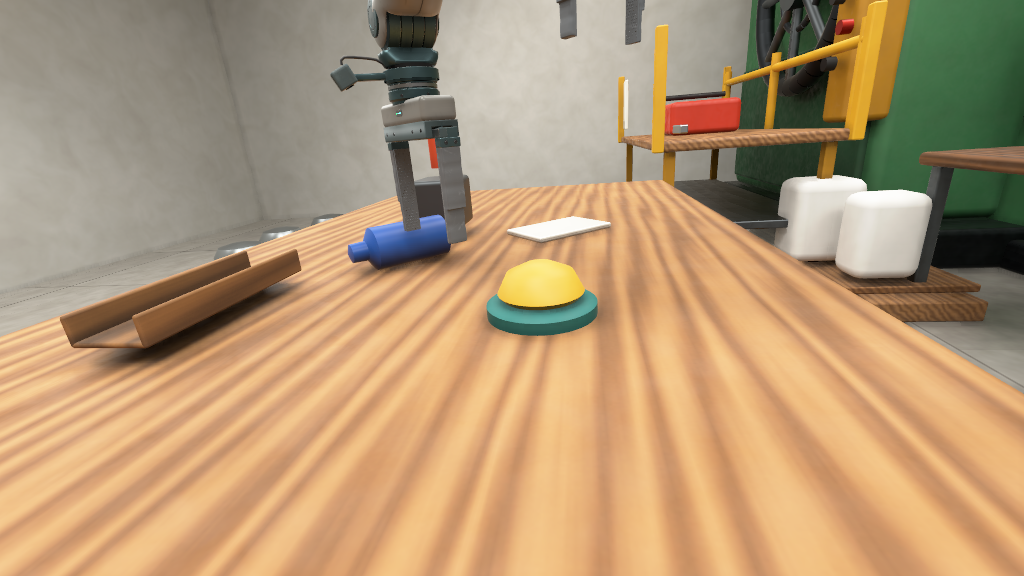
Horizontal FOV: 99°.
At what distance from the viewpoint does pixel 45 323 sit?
1.928 feet

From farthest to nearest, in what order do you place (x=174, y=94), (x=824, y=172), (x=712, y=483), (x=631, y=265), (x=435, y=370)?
1. (x=174, y=94)
2. (x=824, y=172)
3. (x=631, y=265)
4. (x=435, y=370)
5. (x=712, y=483)

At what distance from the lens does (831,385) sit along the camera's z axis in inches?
12.81

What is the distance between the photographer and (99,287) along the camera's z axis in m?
3.787

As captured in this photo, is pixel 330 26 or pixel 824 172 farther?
pixel 330 26

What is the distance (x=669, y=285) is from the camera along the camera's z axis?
552 millimetres

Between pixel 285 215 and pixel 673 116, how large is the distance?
235.51 inches

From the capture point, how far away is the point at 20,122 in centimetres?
397.5

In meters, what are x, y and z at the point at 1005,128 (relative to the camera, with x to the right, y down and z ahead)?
(2.940, -0.950, 2.628)

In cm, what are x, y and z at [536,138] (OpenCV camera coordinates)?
(33.4, -203.8, 601.3)

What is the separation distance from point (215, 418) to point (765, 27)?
196.52 inches

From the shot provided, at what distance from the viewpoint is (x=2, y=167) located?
3845 millimetres

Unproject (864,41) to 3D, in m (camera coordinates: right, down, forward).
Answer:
(1.743, -1.219, 2.182)

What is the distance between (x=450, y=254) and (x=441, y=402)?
46.9cm

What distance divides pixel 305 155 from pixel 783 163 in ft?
20.149

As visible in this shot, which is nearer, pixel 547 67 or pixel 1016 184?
pixel 1016 184

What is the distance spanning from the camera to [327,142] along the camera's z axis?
644.1 centimetres

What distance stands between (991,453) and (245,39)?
25.995 ft

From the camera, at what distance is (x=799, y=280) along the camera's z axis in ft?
1.757

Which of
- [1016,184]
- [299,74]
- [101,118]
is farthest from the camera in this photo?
[299,74]

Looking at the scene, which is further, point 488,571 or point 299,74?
point 299,74

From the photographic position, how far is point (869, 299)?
6.997 feet

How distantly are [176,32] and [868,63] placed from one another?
7174mm
